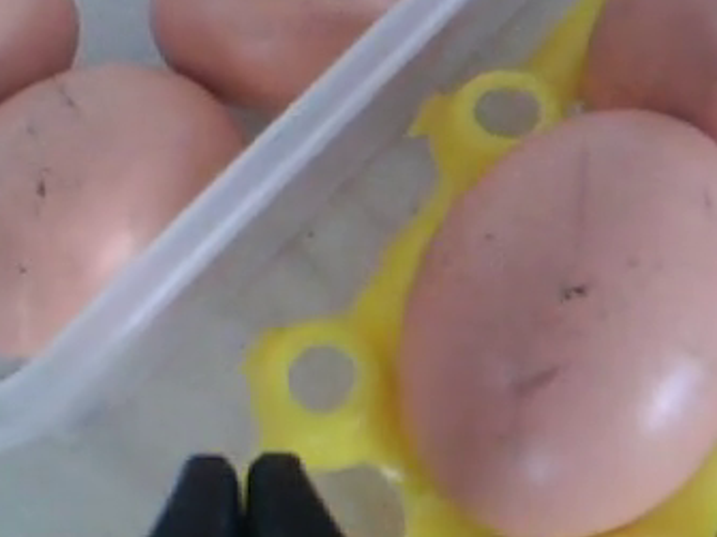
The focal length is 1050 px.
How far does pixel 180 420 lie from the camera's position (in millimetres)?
187

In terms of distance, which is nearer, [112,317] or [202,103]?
[112,317]

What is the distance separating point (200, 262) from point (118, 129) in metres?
0.031

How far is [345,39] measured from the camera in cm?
16.9

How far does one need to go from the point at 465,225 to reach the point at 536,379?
0.90 inches

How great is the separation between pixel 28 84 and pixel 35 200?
0.033 m

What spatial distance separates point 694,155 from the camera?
134 mm

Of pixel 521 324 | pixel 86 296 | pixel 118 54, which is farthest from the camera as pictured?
pixel 118 54

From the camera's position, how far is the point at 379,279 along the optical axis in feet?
0.544

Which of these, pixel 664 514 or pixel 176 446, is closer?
pixel 664 514

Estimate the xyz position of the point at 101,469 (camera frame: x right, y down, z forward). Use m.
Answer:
(-0.045, 0.036, 0.184)

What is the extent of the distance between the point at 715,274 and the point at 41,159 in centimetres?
9.2

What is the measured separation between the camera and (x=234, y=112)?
0.180 meters

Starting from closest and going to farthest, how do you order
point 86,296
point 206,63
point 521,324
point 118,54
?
1. point 521,324
2. point 86,296
3. point 206,63
4. point 118,54

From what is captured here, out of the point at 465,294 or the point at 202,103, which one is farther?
the point at 202,103

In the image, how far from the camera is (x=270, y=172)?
5.55 inches

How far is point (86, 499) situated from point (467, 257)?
0.088 metres

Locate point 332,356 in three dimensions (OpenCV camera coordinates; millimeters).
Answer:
(-4, 13, 152)

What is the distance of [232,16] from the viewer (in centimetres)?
17.1

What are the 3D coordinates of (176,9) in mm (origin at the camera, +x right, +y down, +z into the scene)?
(-31, -44, 176)

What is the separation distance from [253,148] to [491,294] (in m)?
0.037

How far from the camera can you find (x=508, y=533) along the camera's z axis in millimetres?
138

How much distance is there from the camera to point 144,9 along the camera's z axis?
0.704ft
